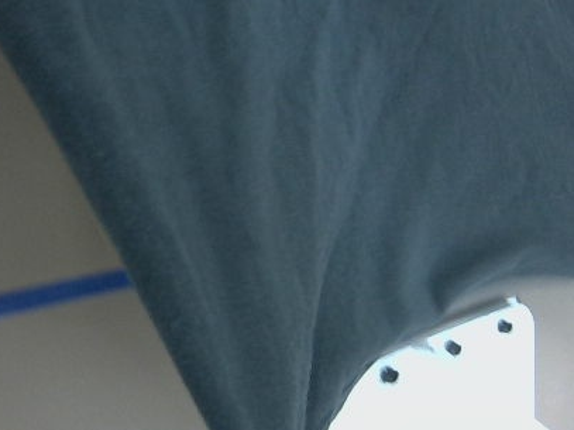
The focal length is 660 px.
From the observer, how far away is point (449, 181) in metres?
0.388

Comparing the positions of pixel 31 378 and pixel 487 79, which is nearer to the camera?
pixel 31 378

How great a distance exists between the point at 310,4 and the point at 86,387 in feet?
0.685

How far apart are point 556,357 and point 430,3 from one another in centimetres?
28.7

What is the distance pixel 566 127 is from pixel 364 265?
0.214 metres

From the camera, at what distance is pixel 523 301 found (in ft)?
1.583

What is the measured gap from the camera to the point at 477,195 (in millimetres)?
403

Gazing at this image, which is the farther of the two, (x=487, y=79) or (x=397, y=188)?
(x=487, y=79)

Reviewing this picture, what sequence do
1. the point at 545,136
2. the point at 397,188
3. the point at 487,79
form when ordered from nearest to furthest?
the point at 397,188 < the point at 487,79 < the point at 545,136

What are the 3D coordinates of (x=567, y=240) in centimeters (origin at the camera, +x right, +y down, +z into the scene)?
(18.4, 1.7, 45.0)

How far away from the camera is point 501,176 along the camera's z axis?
418 mm

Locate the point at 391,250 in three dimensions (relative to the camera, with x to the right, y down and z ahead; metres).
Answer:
(0.054, 0.018, 0.349)

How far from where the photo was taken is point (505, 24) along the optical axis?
43.2cm

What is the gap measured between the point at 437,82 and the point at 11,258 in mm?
257

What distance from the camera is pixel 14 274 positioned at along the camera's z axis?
0.869ft

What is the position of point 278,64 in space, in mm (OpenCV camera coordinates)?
(-4, -68, 296)

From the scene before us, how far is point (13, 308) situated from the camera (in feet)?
0.872

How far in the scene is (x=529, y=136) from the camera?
43.7cm

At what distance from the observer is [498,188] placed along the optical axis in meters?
0.415

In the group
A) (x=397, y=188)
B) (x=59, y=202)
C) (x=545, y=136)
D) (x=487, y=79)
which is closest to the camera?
(x=59, y=202)

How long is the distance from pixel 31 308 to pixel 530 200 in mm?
311

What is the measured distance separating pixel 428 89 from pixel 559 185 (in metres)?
0.127

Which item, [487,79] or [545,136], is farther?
[545,136]
